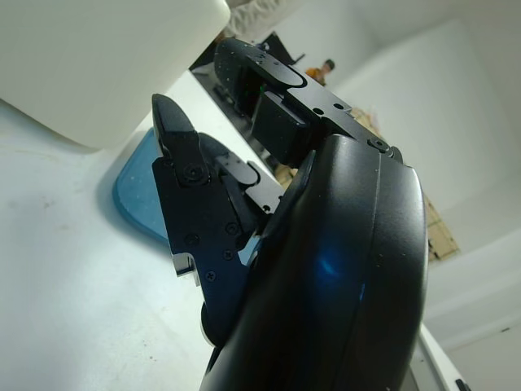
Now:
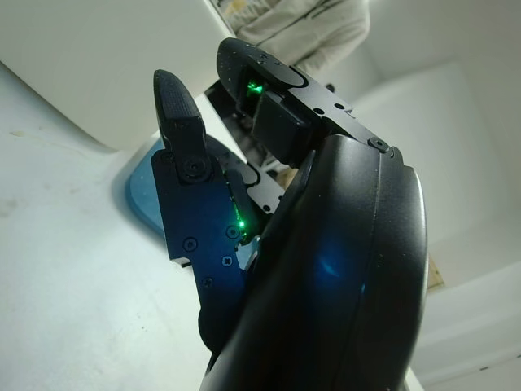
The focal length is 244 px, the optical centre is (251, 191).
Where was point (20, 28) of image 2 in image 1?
out of view
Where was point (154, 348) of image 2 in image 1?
out of view
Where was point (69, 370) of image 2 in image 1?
out of view
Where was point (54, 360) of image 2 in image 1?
out of view
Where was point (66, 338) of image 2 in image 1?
out of view
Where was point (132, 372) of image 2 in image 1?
out of view
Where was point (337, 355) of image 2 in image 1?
on the gripper
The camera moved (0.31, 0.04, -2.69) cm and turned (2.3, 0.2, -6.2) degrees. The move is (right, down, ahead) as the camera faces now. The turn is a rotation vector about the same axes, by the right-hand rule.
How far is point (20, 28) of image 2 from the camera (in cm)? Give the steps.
Same point in image 1: out of view, so can't triangulate
Depth by eye ≈ 16.9 cm
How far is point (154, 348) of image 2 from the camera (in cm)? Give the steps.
Same point in image 1: out of view, so can't triangulate
Depth by eye ≈ 17.9 cm
